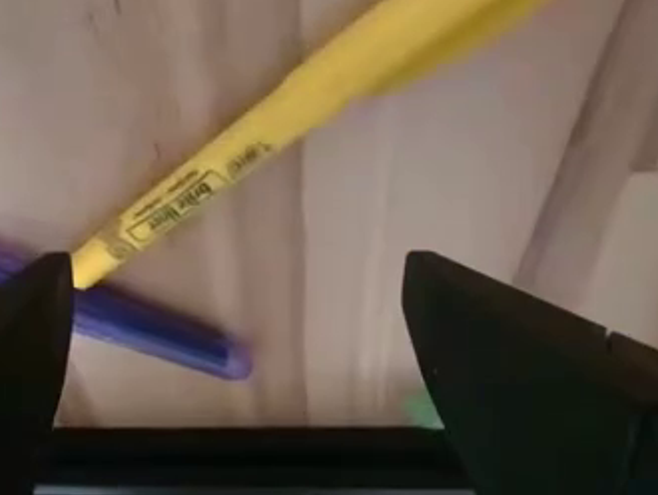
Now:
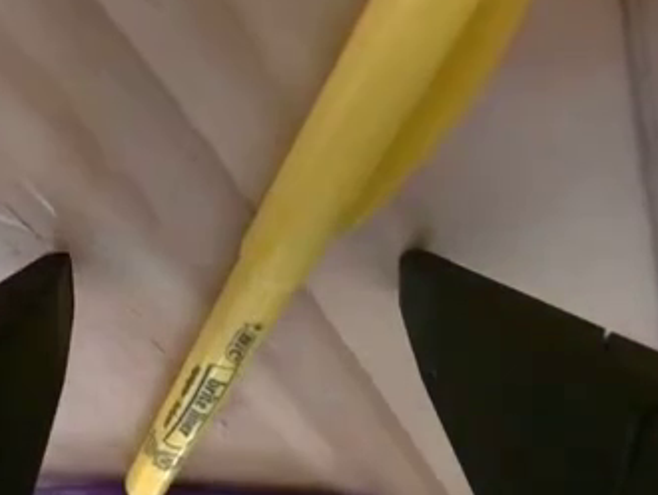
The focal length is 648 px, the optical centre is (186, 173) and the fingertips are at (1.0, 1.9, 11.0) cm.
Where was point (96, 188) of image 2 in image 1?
out of view
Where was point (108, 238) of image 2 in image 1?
[175, 31]
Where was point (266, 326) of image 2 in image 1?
[273, 149]
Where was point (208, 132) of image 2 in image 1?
out of view
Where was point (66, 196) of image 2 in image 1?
out of view
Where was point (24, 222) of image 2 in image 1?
out of view
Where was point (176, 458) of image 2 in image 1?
[132, 249]
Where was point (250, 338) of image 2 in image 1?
[255, 156]
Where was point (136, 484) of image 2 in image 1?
[80, 266]
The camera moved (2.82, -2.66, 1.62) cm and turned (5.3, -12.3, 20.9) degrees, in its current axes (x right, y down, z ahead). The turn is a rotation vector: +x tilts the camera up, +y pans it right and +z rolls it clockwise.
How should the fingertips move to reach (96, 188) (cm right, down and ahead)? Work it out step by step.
Same point in image 1: out of view, so can't triangulate
Depth ≈ 9.6 cm
Right of the camera = (x - centre x) · depth / focal length = (96 - 186) · 9.6 / 648 = -1.3 cm
Down from the camera = (y - centre y) · depth / focal length = (188 - 173) · 9.6 / 648 = 0.2 cm
From the fingertips = (right, down, depth) - fingertips = (-1.3, 0.2, 9.6) - (1.0, 1.9, 11.0) = (-2.3, -1.7, -1.4) cm
Between the fingers? no
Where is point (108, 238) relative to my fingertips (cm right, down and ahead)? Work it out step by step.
Same point in image 1: (175, 31)
Lens distortion: small
With the camera's turn undone = (175, 31) rotated by (-5.3, 12.3, -20.9) degrees = (272, 78)
Disparity in x = 272 - 108 = 164 px
Pixels from centre = 272 - 186 = 86 px
Depth = (focal length · move right - pixels from centre · move ahead) / disparity = (648 · 2.82 - 86 · 1.62) / 164 = (1827.36 - 139.32) / 164 = 1688.04 / 164 = 10.3 cm
Right of the camera = (x - centre x) · depth / focal length = (108 - 186) · 10.3 / 648 = -1.2 cm
Down from the camera = (y - centre y) · depth / focal length = (238 - 173) · 10.3 / 648 = 1.0 cm
From the fingertips = (right, down, depth) - fingertips = (-1.2, 1.0, 10.3) - (1.0, 1.9, 11.0) = (-2.2, -0.9, -0.7) cm
Between the fingers? maybe
